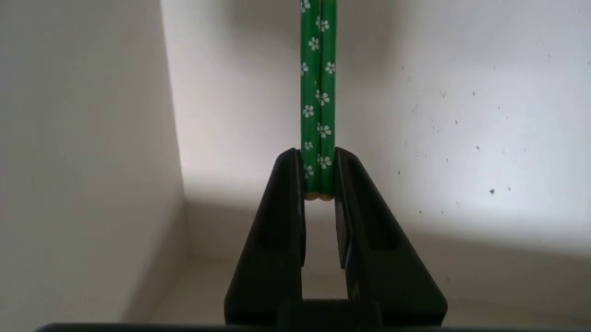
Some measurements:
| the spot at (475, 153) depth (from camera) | 0.184 meters. |
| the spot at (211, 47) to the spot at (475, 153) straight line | 0.172 meters. |
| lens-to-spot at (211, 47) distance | 0.180 meters. |
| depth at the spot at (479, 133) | 0.178 meters. |
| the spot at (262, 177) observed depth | 0.216 meters. |
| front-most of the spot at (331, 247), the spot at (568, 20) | The spot at (568, 20). |
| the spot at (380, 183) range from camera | 0.203 meters. |
